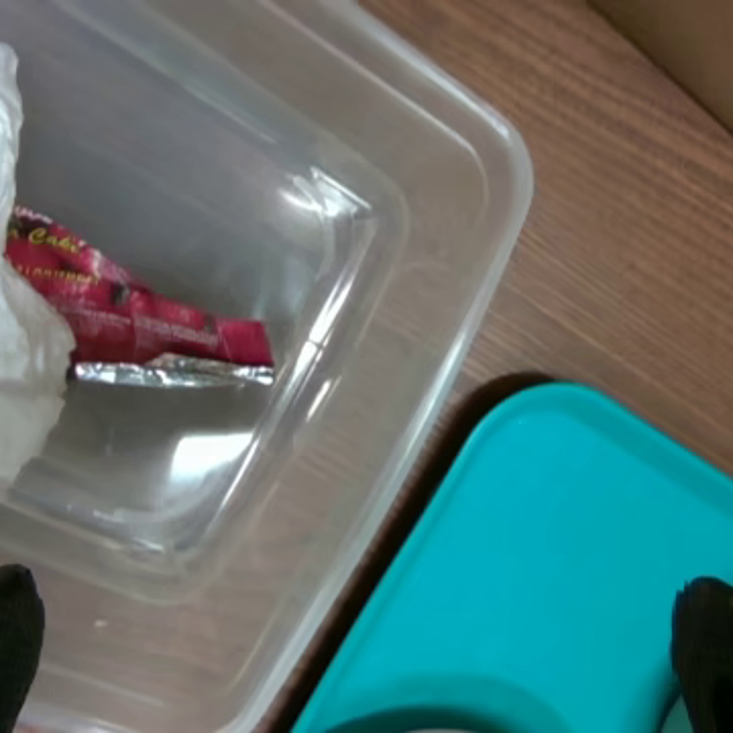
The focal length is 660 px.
Prompt: Want the teal tray @ x=510, y=638 farther from the image centre? Push it from which side, left or right?
Response: left

Prompt: Which of the image's two halves, left or right, should you print if you want the part of the teal tray @ x=510, y=638 in the print?
Response: right

